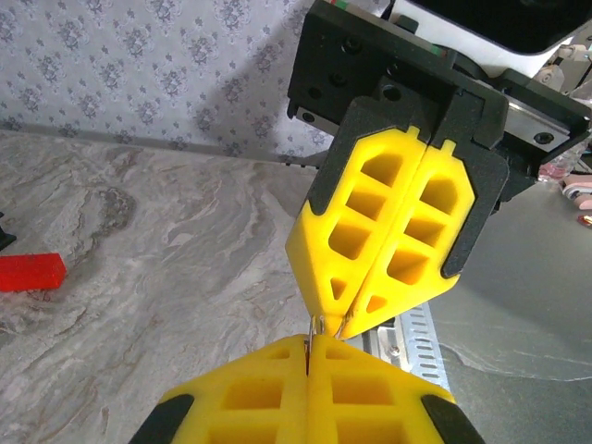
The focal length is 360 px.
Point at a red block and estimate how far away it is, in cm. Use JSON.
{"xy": [28, 272], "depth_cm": 39.4}
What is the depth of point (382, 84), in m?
0.110
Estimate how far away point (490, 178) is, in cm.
10.6
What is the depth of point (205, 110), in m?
0.708
